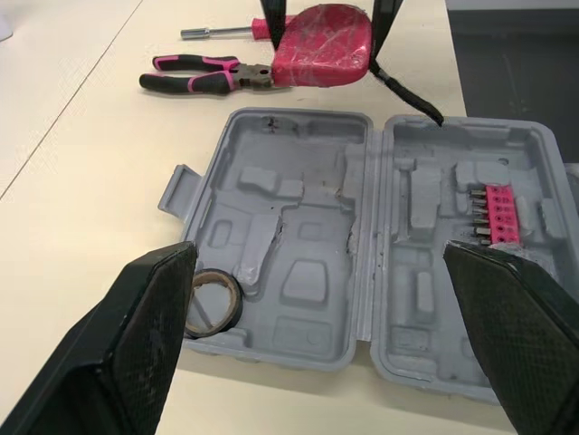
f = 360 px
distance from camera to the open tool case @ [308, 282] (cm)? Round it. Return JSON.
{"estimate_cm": 23}
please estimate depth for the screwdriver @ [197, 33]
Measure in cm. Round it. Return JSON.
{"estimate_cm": 41}
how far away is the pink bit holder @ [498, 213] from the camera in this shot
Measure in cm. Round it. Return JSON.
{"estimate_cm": 23}
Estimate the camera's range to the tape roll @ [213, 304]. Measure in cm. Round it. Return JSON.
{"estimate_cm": 22}
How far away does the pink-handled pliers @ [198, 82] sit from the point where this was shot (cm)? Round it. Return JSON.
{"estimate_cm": 35}
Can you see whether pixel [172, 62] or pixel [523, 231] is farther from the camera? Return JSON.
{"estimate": "pixel [172, 62]"}
